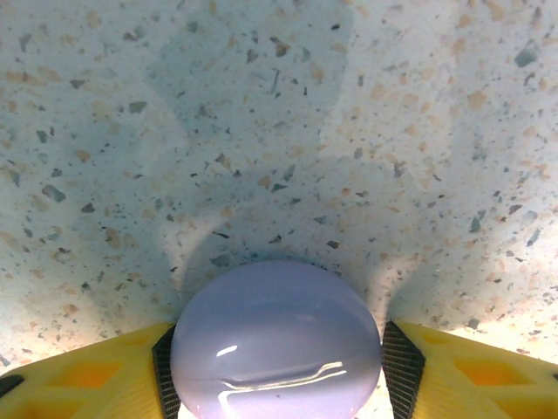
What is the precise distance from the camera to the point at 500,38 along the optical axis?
6.5 cm

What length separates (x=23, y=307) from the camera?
3.45 inches

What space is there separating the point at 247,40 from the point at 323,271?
52 millimetres

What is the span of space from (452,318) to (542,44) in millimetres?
68

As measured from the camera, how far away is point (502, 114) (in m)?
0.071

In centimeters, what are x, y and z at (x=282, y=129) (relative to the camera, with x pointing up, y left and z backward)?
(1.7, -0.1, -7.1)

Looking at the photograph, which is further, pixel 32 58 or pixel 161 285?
pixel 161 285

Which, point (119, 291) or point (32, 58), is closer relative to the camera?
point (32, 58)

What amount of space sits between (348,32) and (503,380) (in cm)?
7.3

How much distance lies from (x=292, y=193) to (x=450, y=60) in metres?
0.041

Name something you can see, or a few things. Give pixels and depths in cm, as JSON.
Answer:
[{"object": "lilac charging case", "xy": [275, 345], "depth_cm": 7.3}]

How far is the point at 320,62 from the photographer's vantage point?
66 millimetres

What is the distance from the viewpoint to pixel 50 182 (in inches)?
2.92

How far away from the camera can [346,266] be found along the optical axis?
0.280 ft

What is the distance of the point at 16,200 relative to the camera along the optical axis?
76mm

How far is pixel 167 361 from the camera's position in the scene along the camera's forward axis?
3.12 inches

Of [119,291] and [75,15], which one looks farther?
[119,291]

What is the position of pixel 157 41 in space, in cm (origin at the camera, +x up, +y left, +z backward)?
(3.2, 2.3, -6.4)
